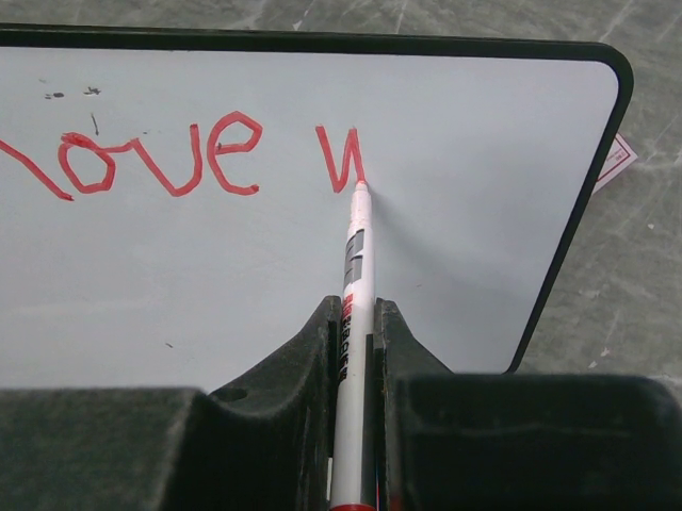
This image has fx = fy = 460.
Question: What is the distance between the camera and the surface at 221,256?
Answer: 21.0 centimetres

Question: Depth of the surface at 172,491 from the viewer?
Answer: 3.8 centimetres

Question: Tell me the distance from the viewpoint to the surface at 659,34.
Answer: 40.7 centimetres

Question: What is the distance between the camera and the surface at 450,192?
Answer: 19.8 centimetres

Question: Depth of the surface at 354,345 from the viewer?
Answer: 12.4 centimetres

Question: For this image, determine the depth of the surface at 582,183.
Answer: 20.2 centimetres

